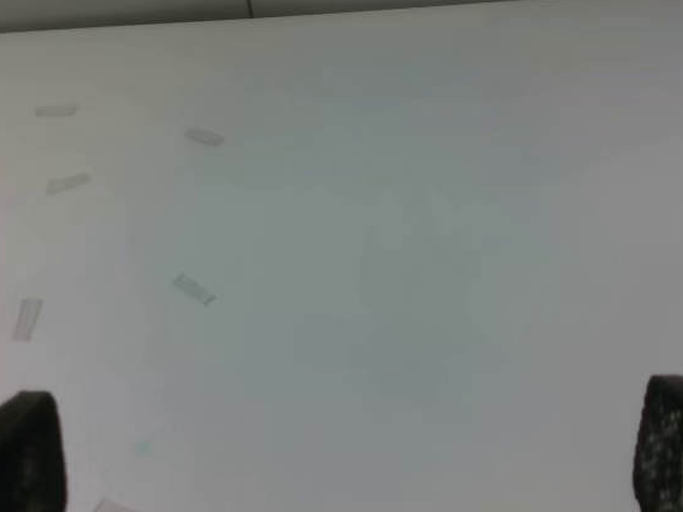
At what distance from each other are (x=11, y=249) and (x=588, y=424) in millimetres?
372

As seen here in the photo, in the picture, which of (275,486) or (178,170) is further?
(178,170)

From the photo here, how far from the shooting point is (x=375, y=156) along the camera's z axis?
1.766 feet

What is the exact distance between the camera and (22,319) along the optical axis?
0.46 m

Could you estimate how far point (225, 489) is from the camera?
0.39 m

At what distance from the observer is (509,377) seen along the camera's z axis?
419 mm

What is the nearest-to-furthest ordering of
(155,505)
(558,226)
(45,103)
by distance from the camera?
1. (155,505)
2. (558,226)
3. (45,103)

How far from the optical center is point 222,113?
1.886 feet

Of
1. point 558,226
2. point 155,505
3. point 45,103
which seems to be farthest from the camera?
point 45,103

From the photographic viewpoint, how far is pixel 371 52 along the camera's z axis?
0.62 metres

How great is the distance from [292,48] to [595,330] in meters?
0.34

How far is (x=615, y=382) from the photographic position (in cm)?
41.4

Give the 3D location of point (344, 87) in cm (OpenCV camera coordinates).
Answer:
(0.2, -13.3, 59.0)

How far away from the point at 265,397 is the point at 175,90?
0.943 ft

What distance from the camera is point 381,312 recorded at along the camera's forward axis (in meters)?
0.45

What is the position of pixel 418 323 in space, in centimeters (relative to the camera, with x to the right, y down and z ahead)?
(4.6, 4.0, 44.6)

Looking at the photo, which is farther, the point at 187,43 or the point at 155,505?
the point at 187,43

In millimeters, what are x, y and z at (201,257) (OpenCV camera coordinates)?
(-91, 1, 485)

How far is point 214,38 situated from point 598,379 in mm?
417

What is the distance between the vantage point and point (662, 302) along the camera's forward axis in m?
0.45

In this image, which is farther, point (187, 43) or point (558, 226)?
point (187, 43)

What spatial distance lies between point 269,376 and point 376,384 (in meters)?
0.06

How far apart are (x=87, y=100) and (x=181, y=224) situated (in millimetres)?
164
